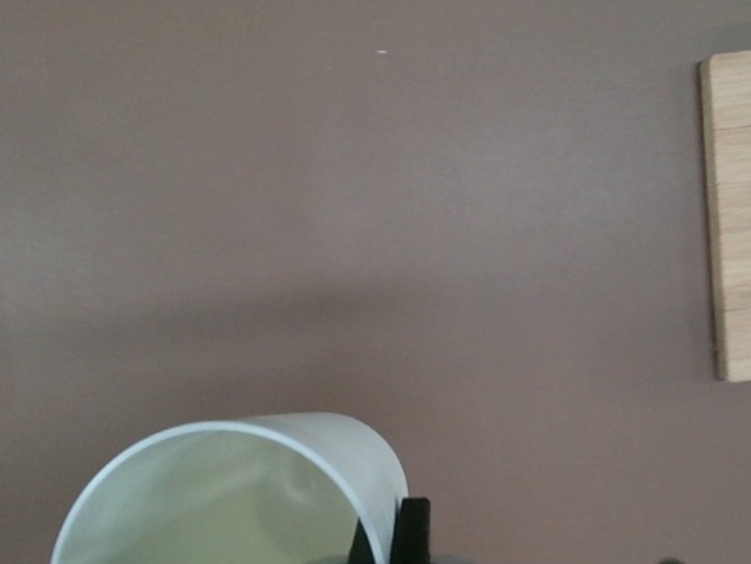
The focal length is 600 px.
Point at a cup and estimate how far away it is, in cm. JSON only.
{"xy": [207, 503], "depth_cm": 19.9}
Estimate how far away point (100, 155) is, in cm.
42.4
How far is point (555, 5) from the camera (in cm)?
41.9
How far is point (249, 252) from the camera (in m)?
0.435
